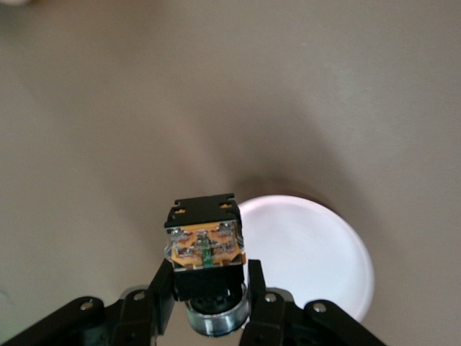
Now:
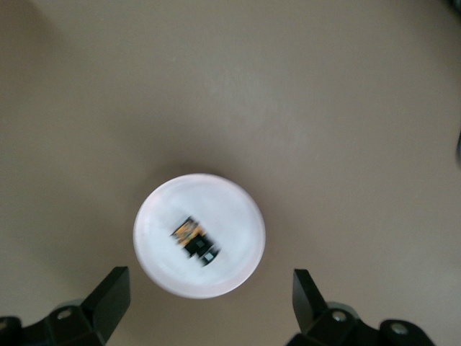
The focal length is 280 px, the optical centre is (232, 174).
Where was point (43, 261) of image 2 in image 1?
[118, 246]
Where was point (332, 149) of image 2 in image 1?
out of view
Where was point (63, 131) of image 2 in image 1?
[160, 115]
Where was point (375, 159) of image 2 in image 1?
out of view
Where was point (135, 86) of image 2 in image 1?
[251, 73]
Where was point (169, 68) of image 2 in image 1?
[298, 56]
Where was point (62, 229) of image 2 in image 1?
[141, 219]
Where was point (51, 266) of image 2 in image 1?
[124, 253]
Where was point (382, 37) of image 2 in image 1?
out of view
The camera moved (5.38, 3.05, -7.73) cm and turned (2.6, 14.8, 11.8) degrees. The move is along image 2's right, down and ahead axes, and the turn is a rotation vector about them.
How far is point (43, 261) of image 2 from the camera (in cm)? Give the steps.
Match in image 1: (118, 246)
Lens distortion: small
With the camera's turn undone = (118, 246) rotated by (-2.6, -14.8, -11.8) degrees = (42, 306)
Disparity in y = 306 - 261 = 45 px
Pixels from centre = 306 - 174 = 132 px
Depth = (focal length · move down - pixels from centre · move ahead) / disparity = (280 · 3.05 - 132 · (-7.73)) / 45 = (854 - (-1020.36)) / 45 = 1874.36 / 45 = 41.7 cm
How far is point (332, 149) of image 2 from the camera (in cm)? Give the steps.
Match in image 1: out of view, so can't triangulate
Depth by eye ≈ 39.4 cm
